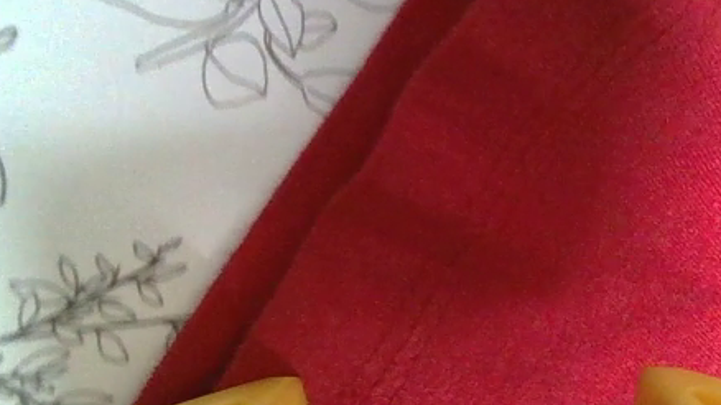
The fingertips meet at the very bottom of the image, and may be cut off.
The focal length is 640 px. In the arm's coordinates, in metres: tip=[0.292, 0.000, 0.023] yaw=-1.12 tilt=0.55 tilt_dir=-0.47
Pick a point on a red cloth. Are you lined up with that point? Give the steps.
Red cloth: at (583, 178)
Going straight down, the gripper lands at: (440, 372)
Error right in the picture ≈ 0.026 m
Error up in the picture ≈ 0.029 m
Picture right, in the arm's axes = (cos(yaw), sin(yaw)) = (cos(-1.12), sin(-1.12)) = (0.436, -0.900)
Picture up, in the arm's axes = (-sin(yaw), cos(yaw)) = (0.900, 0.436)
Move = error right * picture right + error up * picture up = 0.026 * (0.436, -0.900) + 0.029 * (0.900, 0.436) = (0.037, -0.011) m
New position = tip + move = (0.292, 0.000) + (0.037, -0.011) = (0.329, -0.011) m
Length of the move = sqrt(0.037^2 + (-0.011)^2) = 0.039 m
Lined up (within 0.02 m)? 0.039 >= 0.02, so no
